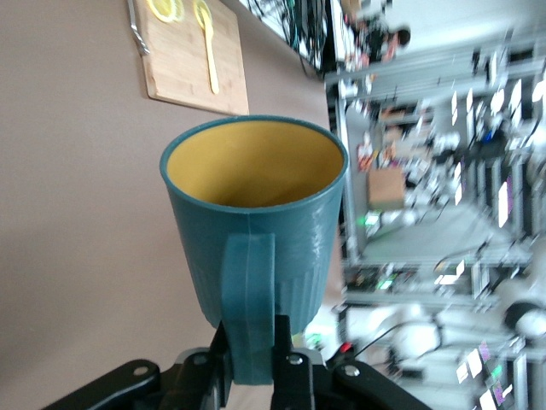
**Question:** What distance is the wooden cutting board from the camera at (inches)?
**Answer:** about 21.8 in

**Question:** What distance is the cup from the camera at (inches)?
**Answer:** about 7.3 in

**Question:** How wide is the cup from the gripper's point of view (inches)?
**Answer:** about 2.7 in

**Question:** What length does the cup have (inches)?
**Answer:** about 4.4 in

